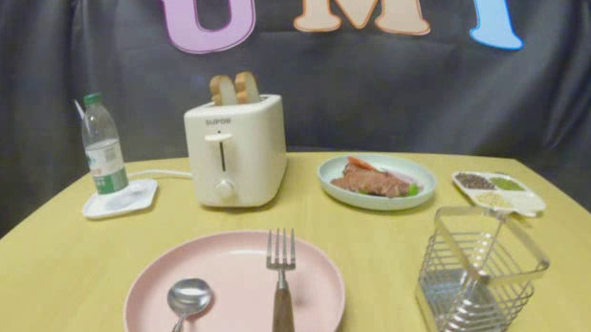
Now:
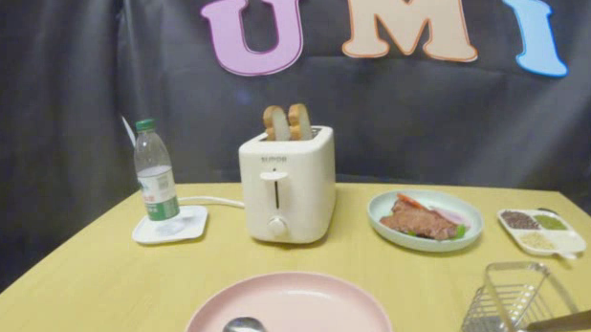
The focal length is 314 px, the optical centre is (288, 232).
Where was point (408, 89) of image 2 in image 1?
[361, 62]
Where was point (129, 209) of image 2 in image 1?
[80, 188]
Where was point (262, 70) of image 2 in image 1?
[214, 47]
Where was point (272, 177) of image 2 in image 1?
[216, 138]
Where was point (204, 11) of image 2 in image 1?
out of view
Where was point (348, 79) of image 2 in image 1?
[300, 54]
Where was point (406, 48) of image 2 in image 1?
[358, 22]
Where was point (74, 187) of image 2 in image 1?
[27, 171]
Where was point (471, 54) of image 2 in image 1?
[424, 27]
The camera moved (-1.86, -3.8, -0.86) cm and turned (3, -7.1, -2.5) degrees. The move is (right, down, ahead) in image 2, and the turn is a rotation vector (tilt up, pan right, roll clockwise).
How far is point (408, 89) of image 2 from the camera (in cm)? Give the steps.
Match in image 1: (361, 62)
Lens distortion: too large to triangulate
Estimated depth ≈ 66.9 cm
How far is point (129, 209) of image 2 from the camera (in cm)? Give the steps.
Match in image 1: (80, 188)
Lens distortion: too large to triangulate
Estimated depth ≈ 71.0 cm
